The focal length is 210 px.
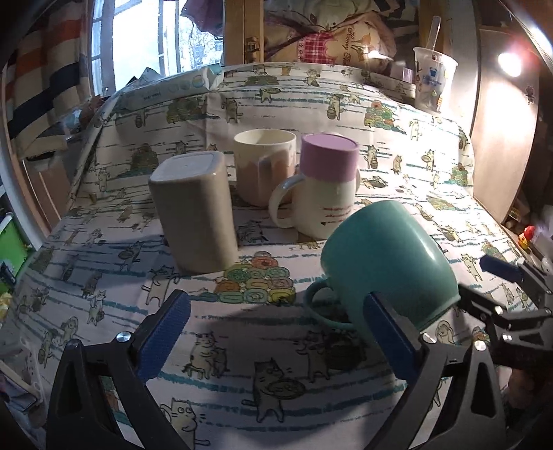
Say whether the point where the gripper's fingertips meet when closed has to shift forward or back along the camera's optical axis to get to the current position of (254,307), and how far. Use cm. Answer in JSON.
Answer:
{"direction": "forward", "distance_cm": 4.7}

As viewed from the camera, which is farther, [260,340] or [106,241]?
[106,241]

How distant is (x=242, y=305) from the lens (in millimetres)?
179

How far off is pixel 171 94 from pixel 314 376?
47.5 cm

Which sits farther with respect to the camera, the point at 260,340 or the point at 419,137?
the point at 419,137

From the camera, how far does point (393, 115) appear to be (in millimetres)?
348

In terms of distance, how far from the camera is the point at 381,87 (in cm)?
42.2

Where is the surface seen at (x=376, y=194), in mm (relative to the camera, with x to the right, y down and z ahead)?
(171, -62, 327)

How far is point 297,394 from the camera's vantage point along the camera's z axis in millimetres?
121

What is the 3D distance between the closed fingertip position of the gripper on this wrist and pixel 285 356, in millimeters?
64

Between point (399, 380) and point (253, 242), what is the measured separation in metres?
0.204

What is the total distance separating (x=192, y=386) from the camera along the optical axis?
12.1 centimetres

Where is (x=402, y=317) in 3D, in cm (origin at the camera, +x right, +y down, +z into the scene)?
(5.5, 3.8, 7.5)

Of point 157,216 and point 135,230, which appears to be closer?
point 135,230

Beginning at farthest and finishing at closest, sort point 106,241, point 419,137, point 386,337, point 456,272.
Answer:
point 419,137 > point 106,241 > point 456,272 > point 386,337

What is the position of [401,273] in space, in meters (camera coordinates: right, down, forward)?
(0.073, 0.024, 0.106)

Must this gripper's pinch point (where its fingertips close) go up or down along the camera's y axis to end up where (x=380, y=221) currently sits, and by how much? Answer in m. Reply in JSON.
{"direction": "up", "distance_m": 0.041}

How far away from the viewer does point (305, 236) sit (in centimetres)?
24.8

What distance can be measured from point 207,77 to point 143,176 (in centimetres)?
23.8

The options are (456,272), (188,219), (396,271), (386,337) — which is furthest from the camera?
(456,272)

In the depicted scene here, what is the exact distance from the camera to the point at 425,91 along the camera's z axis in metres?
0.309

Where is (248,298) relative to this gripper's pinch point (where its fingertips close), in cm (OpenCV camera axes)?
(-2.4, 2.5, 5.4)

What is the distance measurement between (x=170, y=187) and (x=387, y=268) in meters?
0.160

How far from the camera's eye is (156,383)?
0.117 m

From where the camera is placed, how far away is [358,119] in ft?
1.169

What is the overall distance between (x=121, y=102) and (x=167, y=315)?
47.7 centimetres

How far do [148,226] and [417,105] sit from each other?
60.2cm
